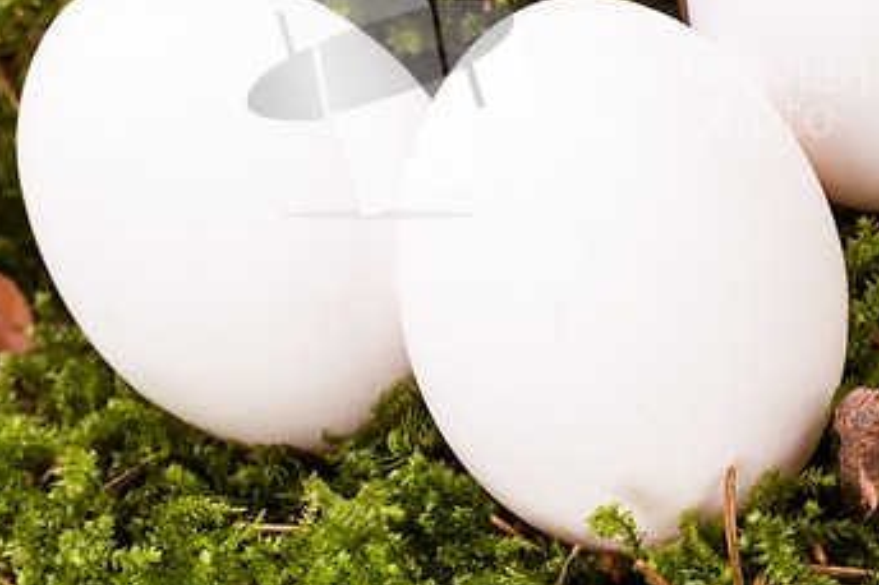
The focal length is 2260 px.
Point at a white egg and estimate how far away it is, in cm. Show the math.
Position in the image: (614, 269)
Opposite edges: (558, 3), (675, 535)
Size in pixels = sqrt((675 - 558)**2 + (535 - 3)**2) = 545 px
True size ~ 5.3 cm
Distance = focal length * true size / size in pixels = 2260 * 5.3 / 545 = 22.0 cm
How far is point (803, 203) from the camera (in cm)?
22.8
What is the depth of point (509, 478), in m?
0.23
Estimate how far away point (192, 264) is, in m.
0.24
